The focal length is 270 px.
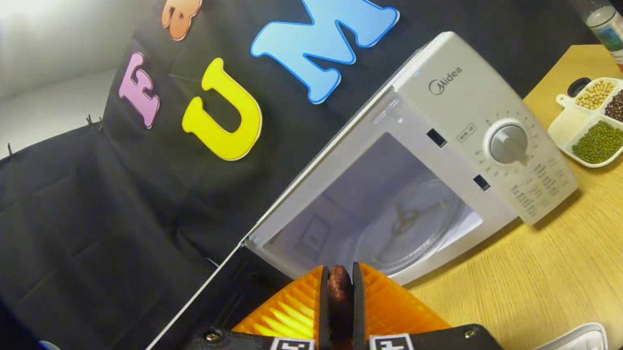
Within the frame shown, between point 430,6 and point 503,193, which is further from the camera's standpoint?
point 430,6

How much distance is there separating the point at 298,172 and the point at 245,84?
344 millimetres

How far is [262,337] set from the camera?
0.071 m

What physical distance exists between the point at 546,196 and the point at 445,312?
0.634 ft

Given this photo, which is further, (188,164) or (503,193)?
(188,164)

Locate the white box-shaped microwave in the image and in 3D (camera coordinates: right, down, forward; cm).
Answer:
(457,133), at (12.0, -3.9, 19.7)

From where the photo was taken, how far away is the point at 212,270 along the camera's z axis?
103.2cm

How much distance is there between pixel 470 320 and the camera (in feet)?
0.702

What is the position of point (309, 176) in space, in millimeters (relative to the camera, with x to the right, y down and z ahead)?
(-2, 2, 304)

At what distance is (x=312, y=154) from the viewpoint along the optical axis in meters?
0.757

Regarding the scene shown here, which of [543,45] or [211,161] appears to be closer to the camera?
[543,45]

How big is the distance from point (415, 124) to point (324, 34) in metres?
0.530

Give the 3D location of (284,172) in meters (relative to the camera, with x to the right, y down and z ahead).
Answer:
(-0.081, -0.008, 0.814)

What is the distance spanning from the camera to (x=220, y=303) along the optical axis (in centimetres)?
26.8

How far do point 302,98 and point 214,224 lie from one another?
0.662 meters

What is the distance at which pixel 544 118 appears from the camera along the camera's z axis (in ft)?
1.041

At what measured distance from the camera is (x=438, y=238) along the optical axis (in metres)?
0.326

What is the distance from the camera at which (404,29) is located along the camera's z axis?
537mm

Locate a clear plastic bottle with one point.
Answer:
[600,22]
